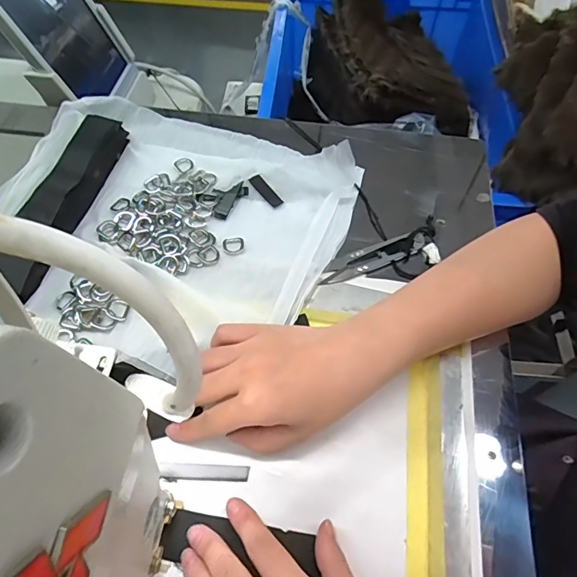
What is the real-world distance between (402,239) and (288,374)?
0.619 ft

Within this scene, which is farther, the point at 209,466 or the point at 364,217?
the point at 364,217

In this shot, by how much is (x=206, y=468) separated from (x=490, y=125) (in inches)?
27.75

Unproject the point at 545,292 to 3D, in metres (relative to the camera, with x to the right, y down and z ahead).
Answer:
(0.189, 0.003, 0.329)

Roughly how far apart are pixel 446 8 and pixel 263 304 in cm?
75.4

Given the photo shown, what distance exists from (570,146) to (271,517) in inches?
19.06

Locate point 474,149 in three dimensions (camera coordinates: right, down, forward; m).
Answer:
(0.200, -0.150, 0.481)

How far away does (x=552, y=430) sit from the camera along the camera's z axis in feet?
1.524

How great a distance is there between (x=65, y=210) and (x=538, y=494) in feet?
1.641

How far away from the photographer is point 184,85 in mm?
694

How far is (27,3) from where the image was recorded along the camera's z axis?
0.545 metres

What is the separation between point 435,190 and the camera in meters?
0.442

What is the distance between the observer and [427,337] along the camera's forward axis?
0.298 meters

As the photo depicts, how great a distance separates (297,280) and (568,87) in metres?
0.377

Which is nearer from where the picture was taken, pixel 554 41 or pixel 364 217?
pixel 364 217

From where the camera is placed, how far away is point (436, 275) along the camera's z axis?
33.7 centimetres

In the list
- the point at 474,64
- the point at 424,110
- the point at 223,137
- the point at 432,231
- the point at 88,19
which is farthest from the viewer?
the point at 474,64

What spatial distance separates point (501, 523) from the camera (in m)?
0.412

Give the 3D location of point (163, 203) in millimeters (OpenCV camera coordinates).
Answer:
(-118, -80, 422)

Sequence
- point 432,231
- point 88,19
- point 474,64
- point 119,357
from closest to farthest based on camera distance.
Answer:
point 119,357
point 432,231
point 88,19
point 474,64

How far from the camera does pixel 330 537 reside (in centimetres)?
27.7

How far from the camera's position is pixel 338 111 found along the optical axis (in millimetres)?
759
